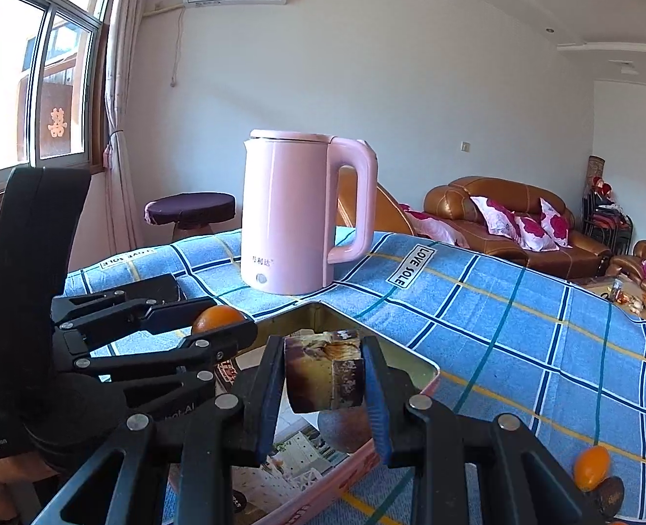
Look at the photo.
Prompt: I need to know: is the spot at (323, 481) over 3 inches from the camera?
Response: yes

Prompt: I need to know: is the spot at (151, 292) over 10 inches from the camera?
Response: yes

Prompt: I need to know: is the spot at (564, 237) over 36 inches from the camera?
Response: yes

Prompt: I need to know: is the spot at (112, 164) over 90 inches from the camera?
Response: no

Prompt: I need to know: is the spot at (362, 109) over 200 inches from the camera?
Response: no

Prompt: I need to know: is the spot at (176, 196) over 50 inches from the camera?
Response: yes

